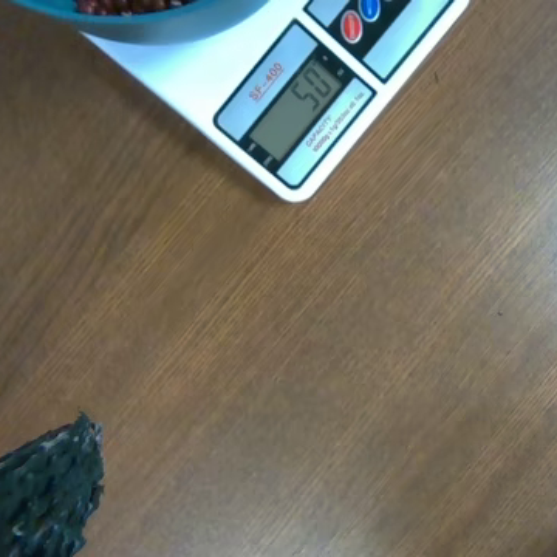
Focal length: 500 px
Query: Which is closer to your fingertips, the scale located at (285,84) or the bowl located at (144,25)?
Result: bowl
